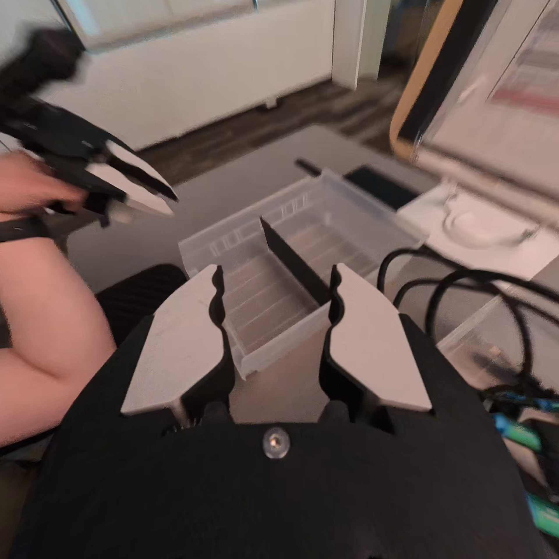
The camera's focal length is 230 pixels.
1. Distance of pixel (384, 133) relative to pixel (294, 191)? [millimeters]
around 2197 mm
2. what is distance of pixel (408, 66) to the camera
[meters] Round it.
around 2.89 m
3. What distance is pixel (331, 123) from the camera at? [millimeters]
around 2273 mm
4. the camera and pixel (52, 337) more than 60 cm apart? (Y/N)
N
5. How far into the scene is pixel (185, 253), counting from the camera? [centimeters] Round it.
around 36 cm
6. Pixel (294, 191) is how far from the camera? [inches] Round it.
around 16 in
